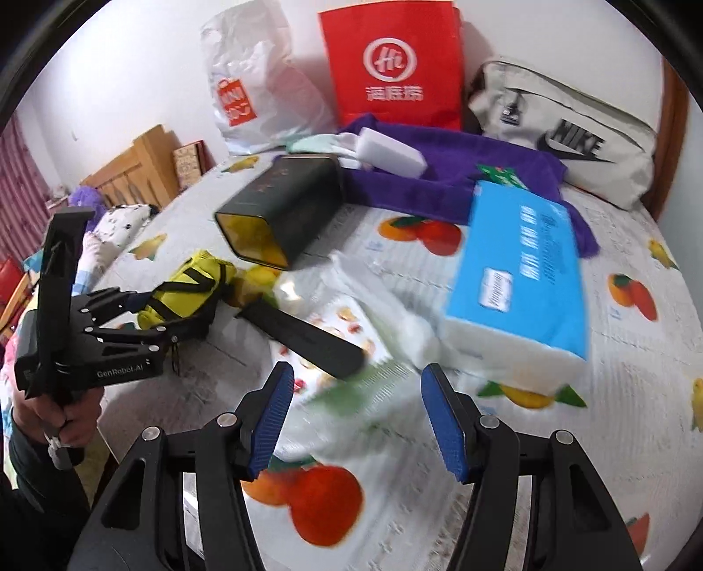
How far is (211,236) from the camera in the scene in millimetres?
305

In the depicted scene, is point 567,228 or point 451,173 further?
point 451,173

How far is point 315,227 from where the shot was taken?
25.8 cm

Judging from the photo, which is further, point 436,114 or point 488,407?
point 436,114

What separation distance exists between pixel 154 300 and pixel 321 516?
0.221 metres

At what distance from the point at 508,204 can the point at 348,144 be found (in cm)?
24.8

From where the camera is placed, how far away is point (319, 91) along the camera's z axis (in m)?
0.417

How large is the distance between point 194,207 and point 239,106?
209 mm

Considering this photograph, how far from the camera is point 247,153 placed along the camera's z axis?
486mm

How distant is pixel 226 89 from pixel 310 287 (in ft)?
1.441

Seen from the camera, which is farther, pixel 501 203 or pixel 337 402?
pixel 501 203

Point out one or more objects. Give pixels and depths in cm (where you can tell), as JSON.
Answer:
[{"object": "blue tissue pack", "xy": [523, 268], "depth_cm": 13.5}, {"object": "red paper bag", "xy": [391, 65]}, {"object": "grey Nike bag", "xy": [567, 135]}, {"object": "white Miniso bag", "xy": [254, 87], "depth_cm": 33.3}, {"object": "purple towel", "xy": [439, 171], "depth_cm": 32.2}]

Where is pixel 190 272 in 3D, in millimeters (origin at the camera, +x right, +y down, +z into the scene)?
(-160, -25, 223)

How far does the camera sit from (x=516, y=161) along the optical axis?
0.314m

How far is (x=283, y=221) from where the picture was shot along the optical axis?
21.3cm

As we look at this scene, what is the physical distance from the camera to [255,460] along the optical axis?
0.211ft

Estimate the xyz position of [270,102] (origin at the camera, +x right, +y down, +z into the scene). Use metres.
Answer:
(-0.151, -0.340, 0.361)

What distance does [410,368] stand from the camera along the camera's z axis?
13.5 cm
